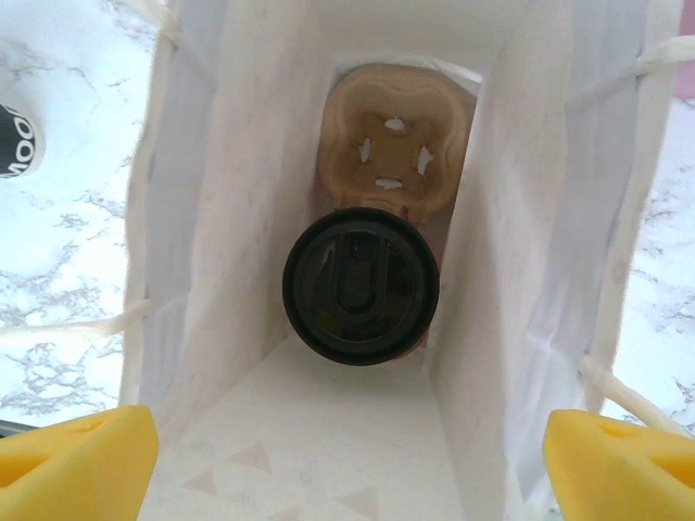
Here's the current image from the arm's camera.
### 20 centimetres wide hole, the lid at (361, 281) pass or not
(Y/N)
Y

### Need the closer of the bag at (276, 433) and the lid at (361, 281) to the camera. Answer in a sentence.
Of the lid at (361, 281) and the bag at (276, 433), the one nearer the lens is the bag.

